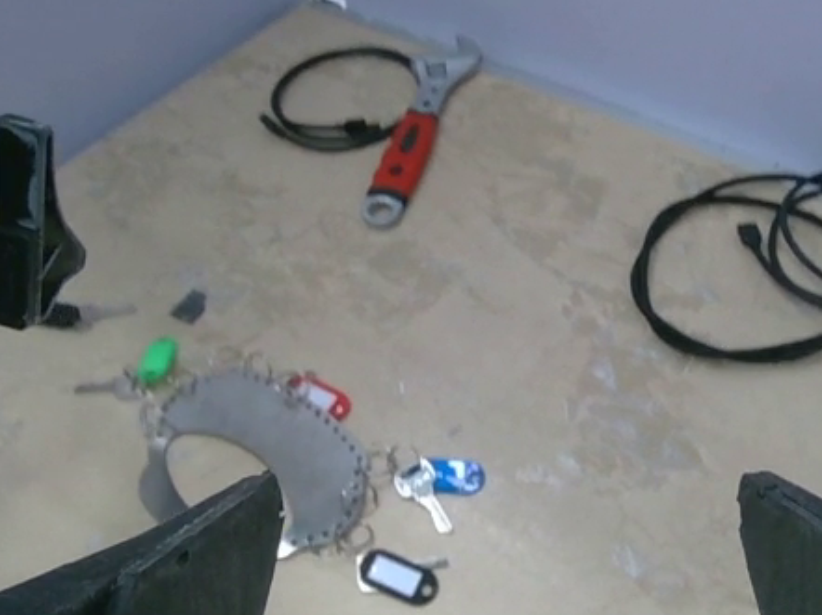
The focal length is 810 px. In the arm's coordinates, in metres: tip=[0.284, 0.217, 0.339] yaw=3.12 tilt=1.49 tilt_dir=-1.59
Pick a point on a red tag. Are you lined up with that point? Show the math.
Red tag: at (317, 391)
Spot straight below the gripper: below the picture
Gap right in the picture ≈ -0.162 m
Gap up in the picture ≈ 0.243 m
Picture right, in the arm's axes = (cos(yaw), sin(yaw)) = (cos(3.12), sin(3.12)) = (-1.000, 0.022)
Picture up, in the arm's axes = (-sin(yaw), cos(yaw)) = (-0.022, -1.000)
Move = gap right · picture right + gap up · picture up = -0.162 · (-1.000, 0.022) + 0.243 · (-0.022, -1.000) = (0.157, -0.247) m
Target = tip + move = (0.284, 0.217) + (0.157, -0.247) = (0.441, -0.030) m
Length of the move = √(0.157² + (-0.247)²) = 0.293 m
Lined up (within 0.02 m)? 0.293 ≥ 0.02, so no
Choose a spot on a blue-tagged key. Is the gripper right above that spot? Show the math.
Blue-tagged key: at (458, 472)
Spot straight below the gripper: below the picture
Gap right in the picture ≈ -0.061 m
Gap up in the picture ≈ 0.177 m
Picture right, in the arm's axes = (cos(yaw), sin(yaw)) = (cos(3.12), sin(3.12)) = (-1.000, 0.022)
Picture up, in the arm's axes = (-sin(yaw), cos(yaw)) = (-0.022, -1.000)
Move = gap right · picture right + gap up · picture up = -0.061 · (-1.000, 0.022) + 0.177 · (-0.022, -1.000) = (0.057, -0.178) m
Target = tip + move = (0.284, 0.217) + (0.057, -0.178) = (0.341, 0.039) m
Length of the move = √(0.057² + (-0.178)²) = 0.187 m
Lined up (within 0.02 m)? 0.187 ≥ 0.02, so no
